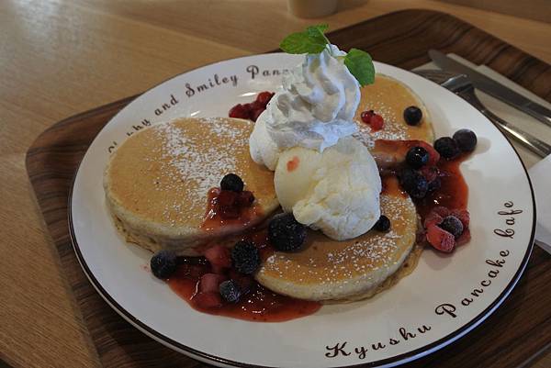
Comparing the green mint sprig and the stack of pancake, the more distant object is the stack of pancake.
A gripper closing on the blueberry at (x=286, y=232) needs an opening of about 18 millimetres.
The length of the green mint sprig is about 49 millimetres.
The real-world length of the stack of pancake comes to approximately 178 millimetres.
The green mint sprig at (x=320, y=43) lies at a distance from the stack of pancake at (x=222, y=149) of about 100 millimetres.
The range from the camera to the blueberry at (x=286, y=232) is 405 millimetres.
